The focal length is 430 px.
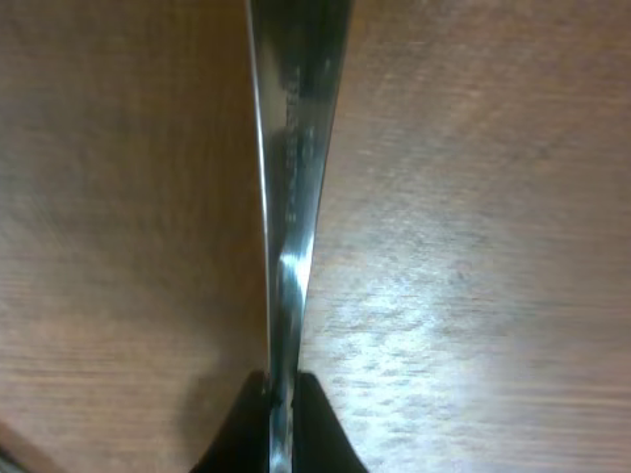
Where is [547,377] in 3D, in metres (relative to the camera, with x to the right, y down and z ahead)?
(0.061, 0.037, 0.117)

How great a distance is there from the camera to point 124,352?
0.099 m

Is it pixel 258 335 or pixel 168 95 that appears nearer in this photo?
pixel 168 95

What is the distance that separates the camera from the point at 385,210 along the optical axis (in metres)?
0.090

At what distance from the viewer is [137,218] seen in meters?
0.084

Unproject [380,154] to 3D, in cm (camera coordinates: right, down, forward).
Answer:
(1.2, -1.6, 8.5)

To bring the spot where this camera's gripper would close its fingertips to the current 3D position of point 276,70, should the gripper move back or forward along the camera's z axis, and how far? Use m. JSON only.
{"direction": "back", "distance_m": 0.020}

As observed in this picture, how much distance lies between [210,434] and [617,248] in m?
0.110

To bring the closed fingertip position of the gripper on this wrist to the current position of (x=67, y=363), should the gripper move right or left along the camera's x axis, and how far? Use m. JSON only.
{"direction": "left", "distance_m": 0.052}

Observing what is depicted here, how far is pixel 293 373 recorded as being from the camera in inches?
4.21

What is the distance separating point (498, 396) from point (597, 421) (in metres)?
0.033

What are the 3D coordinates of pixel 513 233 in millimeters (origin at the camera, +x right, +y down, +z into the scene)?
(43, -1, 96)

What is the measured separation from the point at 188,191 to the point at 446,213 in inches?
2.10

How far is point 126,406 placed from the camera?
0.107 meters

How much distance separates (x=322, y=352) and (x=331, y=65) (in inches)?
2.60

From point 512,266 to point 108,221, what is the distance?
0.088 metres

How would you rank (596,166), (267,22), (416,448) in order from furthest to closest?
1. (416,448)
2. (596,166)
3. (267,22)

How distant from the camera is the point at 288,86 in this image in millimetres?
76

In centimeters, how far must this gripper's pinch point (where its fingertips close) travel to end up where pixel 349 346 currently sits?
2.1

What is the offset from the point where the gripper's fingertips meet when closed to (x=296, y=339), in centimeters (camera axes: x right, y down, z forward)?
(0.4, -1.0, 0.8)

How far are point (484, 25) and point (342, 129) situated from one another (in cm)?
3.0

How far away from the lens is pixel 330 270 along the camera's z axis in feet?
0.311

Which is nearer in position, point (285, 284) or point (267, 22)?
point (267, 22)

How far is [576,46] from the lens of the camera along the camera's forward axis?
8.0 centimetres

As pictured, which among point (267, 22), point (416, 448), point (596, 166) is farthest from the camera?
point (416, 448)

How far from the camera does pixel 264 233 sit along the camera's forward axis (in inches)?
3.49
